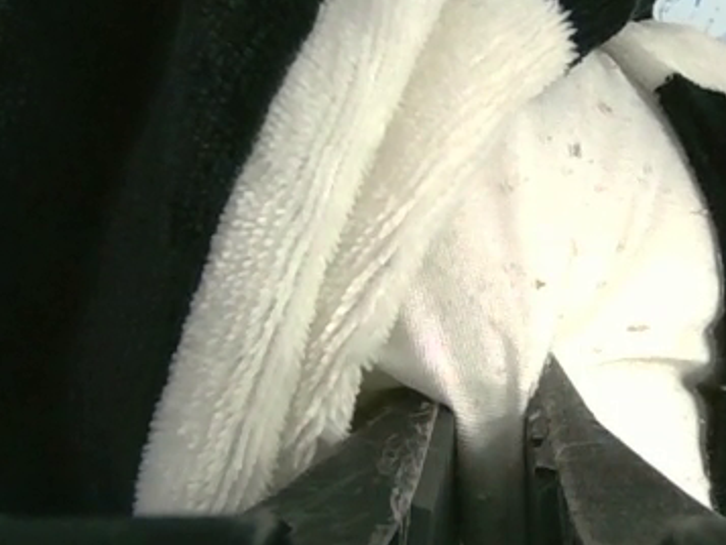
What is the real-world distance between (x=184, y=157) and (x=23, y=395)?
42mm

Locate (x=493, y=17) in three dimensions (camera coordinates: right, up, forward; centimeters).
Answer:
(1.9, 3.6, 12.3)

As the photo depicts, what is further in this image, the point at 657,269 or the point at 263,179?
the point at 657,269

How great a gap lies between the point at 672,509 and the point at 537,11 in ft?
0.251

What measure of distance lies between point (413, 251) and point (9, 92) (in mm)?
66

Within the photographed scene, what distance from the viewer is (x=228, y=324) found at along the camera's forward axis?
110 mm

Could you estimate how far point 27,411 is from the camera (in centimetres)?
13.2

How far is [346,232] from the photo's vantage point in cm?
11.5

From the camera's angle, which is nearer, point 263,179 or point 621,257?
point 263,179

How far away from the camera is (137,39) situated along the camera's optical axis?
138mm

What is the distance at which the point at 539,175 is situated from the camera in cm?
12.7

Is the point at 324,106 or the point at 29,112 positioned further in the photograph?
the point at 29,112

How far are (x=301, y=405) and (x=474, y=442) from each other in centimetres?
2.3

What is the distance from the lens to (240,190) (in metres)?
0.114

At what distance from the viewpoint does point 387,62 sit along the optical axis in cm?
11.6

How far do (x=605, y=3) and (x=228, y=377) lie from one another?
0.075 meters

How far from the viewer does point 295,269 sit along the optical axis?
11.1 cm

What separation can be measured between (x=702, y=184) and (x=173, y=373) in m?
0.093

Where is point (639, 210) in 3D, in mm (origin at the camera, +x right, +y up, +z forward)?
(45, 10, 138)

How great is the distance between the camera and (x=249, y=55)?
120 millimetres

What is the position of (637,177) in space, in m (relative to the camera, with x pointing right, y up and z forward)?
(0.045, 0.016, 0.139)
